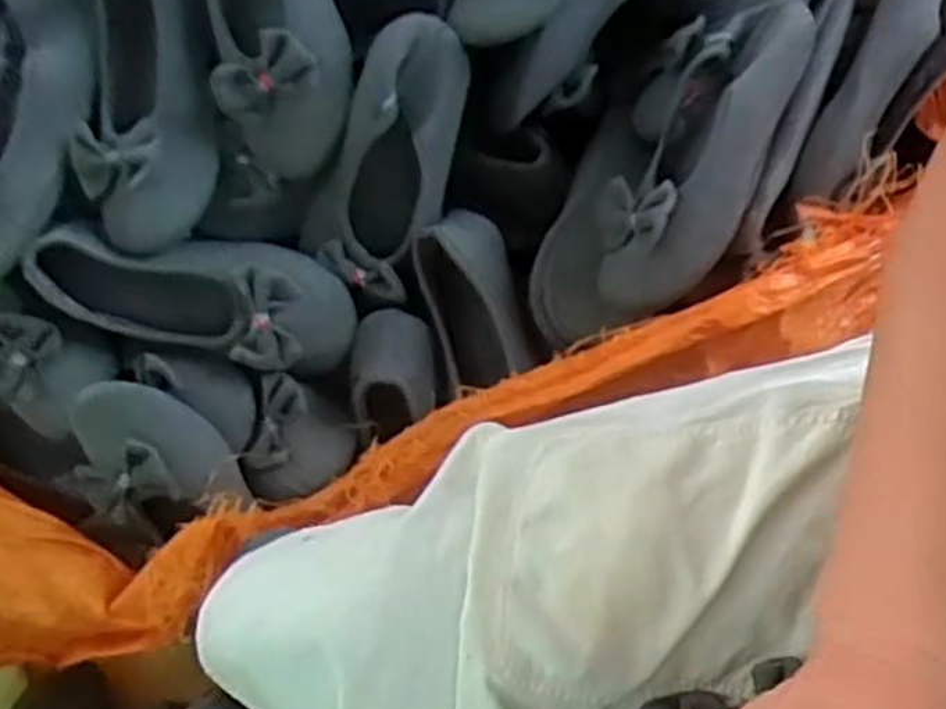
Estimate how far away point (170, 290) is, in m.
0.662
